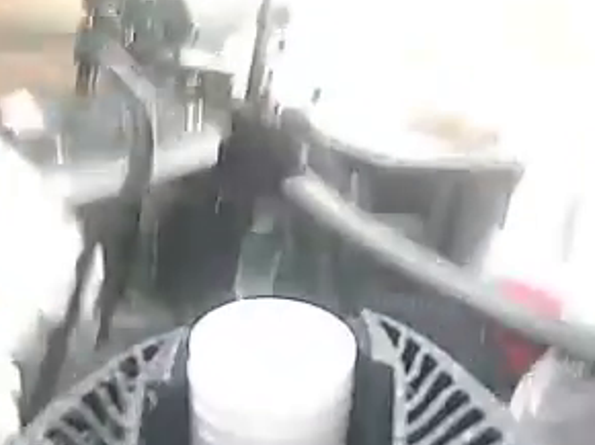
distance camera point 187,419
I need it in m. Point 187,419 sits about 0.124 meters away.
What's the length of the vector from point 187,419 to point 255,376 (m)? Estimated: 0.011 meters.
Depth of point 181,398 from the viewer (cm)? Roughly 12.3 centimeters from the viewpoint.
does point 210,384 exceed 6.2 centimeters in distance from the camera yes
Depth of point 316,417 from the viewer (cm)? 12.1 centimeters from the camera.
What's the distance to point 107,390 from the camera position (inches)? Looks like 4.5 inches.
